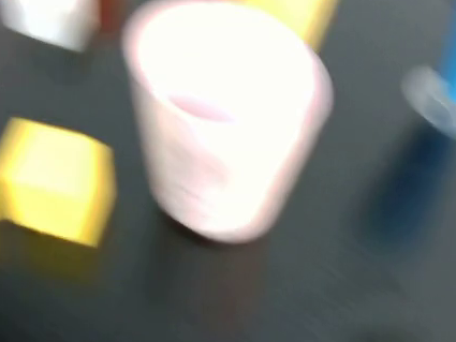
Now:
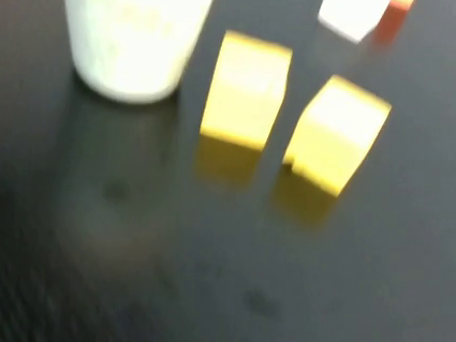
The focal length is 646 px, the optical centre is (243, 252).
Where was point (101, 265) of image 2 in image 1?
out of view
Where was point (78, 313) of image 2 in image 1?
out of view
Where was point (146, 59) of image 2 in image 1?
out of view
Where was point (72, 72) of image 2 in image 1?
out of view
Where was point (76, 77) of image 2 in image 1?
out of view
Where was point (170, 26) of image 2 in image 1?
out of view
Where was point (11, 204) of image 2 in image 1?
out of view
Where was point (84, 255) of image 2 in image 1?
out of view
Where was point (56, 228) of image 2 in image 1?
out of view
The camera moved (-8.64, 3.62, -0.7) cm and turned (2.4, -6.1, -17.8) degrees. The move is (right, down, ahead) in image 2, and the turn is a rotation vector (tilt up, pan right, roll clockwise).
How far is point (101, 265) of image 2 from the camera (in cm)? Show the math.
In image 1: out of view, so can't triangulate
Depth ≈ 25.8 cm
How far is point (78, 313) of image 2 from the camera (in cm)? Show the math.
In image 1: out of view, so can't triangulate
Depth ≈ 24.3 cm
